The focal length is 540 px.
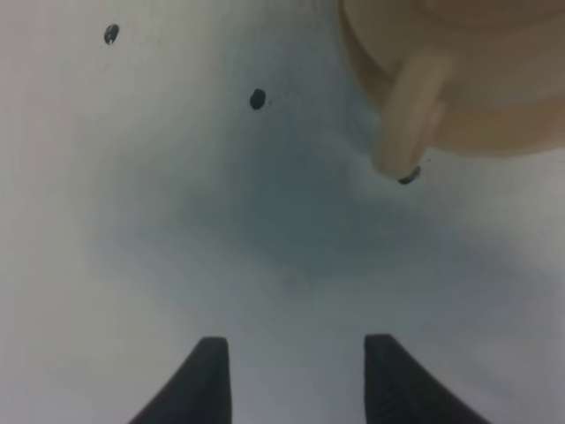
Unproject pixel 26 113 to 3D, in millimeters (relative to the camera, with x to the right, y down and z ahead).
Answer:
(-100, -38, 212)

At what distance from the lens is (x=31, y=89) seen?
0.211m

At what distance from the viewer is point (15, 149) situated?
0.710 ft

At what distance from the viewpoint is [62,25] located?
0.203m

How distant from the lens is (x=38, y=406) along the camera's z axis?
22.0 centimetres

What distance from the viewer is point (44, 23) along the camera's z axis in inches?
8.09

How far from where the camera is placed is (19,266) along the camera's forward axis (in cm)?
22.2

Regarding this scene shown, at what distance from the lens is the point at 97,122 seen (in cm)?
20.2

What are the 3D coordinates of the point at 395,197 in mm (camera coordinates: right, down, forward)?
(34, -4, 159)

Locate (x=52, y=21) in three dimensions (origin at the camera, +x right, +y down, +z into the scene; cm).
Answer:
(-8.6, -7.1, 20.4)

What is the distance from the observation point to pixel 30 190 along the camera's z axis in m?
0.217

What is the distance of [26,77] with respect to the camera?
0.211 metres
